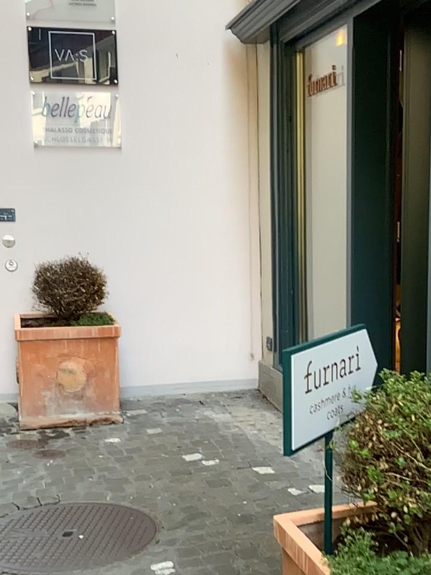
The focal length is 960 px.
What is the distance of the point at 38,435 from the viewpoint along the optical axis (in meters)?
4.99

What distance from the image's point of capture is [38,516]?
3.90 meters

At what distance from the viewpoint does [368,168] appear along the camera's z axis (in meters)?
4.50

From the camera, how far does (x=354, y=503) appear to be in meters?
2.11

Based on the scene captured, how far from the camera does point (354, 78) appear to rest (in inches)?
179

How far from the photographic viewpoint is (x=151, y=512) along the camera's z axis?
3.91 m

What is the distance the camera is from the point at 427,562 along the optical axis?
76.6 inches

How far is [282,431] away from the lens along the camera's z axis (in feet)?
6.71

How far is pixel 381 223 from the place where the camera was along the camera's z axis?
447 centimetres
